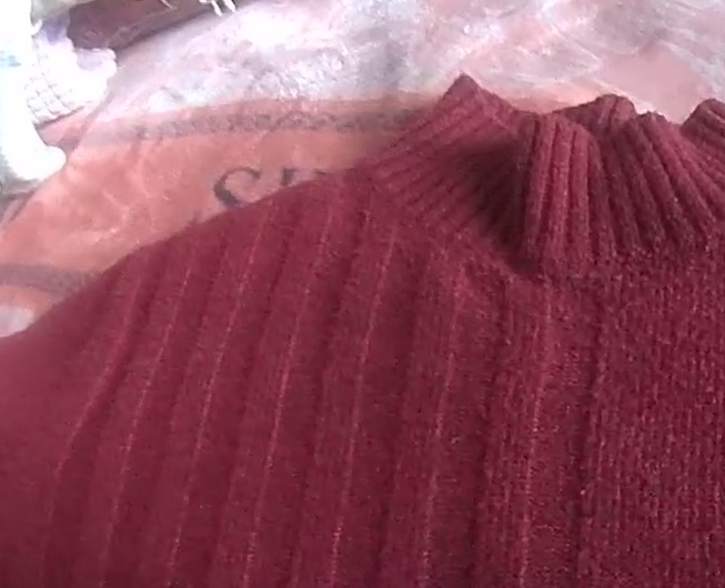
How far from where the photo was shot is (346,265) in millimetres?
230

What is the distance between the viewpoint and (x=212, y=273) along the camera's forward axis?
245 millimetres

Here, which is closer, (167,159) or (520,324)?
(520,324)

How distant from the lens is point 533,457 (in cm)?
16.2

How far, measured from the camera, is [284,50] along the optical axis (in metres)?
0.38

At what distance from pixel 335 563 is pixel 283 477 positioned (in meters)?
0.03

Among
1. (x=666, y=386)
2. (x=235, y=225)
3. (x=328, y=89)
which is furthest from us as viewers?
(x=328, y=89)

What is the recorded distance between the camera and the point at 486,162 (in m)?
0.24

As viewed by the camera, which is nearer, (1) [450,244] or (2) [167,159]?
(1) [450,244]

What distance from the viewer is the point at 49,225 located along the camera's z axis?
35.6cm

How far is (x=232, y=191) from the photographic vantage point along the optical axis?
30.0 cm

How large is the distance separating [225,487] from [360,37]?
0.27 m

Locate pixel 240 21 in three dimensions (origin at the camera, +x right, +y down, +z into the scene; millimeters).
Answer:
(-93, -186, 441)

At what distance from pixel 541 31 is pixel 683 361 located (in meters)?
0.22

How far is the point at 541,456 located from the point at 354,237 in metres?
0.11

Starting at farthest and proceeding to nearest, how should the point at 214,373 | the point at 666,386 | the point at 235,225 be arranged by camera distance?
the point at 235,225 > the point at 214,373 > the point at 666,386

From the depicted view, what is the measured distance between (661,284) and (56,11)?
0.39 m

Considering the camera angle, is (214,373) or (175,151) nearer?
(214,373)

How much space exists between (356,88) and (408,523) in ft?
0.75

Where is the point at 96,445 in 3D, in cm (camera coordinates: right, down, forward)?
(-9.2, 4.5, 21.4)

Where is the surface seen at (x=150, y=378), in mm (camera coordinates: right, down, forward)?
(-73, 25, 223)

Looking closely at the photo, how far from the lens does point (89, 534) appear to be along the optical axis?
0.634 feet

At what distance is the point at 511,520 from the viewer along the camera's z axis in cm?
15.4
